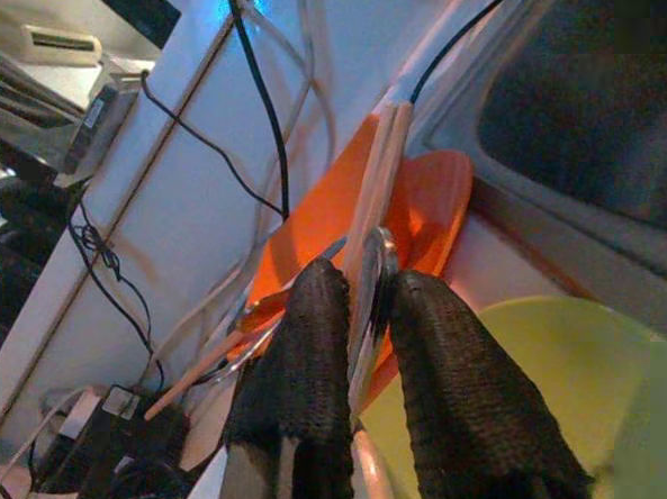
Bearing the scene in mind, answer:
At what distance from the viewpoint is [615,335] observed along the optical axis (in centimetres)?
15.0

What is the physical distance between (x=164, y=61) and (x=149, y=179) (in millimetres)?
123

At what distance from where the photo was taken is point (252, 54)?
36.8 cm

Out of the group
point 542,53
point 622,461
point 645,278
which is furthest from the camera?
point 542,53

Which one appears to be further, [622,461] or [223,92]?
[223,92]

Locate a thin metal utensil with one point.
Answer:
[373,278]

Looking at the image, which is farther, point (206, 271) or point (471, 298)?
point (206, 271)

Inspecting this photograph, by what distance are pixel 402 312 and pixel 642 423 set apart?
9.4 centimetres

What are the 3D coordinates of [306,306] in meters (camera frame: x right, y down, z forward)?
(-0.005, 0.010, 0.080)

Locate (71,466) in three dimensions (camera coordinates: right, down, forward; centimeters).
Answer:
(-28.0, 23.3, 47.2)

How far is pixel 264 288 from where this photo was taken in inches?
15.14

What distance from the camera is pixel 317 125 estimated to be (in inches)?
18.75

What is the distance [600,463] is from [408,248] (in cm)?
17.9

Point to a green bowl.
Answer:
(550, 363)

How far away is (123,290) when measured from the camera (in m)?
0.53

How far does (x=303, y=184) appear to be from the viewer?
50.0 cm

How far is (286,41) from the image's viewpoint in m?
0.44

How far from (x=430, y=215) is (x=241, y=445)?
0.25 meters

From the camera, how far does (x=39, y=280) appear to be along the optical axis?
0.49 metres
